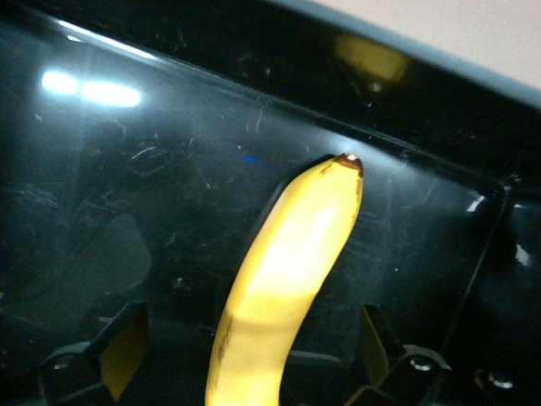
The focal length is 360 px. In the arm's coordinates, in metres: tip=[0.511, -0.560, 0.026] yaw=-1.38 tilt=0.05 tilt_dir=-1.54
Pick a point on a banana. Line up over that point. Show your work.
Banana: at (295, 250)
Where the gripper would land: (253, 323)
Error right in the picture ≈ 0.019 m
Error up in the picture ≈ 0.036 m
Picture right, in the arm's axes = (cos(yaw), sin(yaw)) = (cos(-1.38), sin(-1.38)) = (0.190, -0.982)
Picture up, in the arm's axes = (-sin(yaw), cos(yaw)) = (0.982, 0.190)
Move = error right × picture right + error up × picture up = 0.019 × (0.190, -0.982) + 0.036 × (0.982, 0.190) = (0.039, -0.012) m
New position = tip + move = (0.511, -0.560) + (0.039, -0.012) = (0.550, -0.572) m
Distance to move = √(0.039² + (-0.012)²) = 0.041 m
Lined up before the move (within 0.02 m)? 0.041 ≥ 0.02, so no
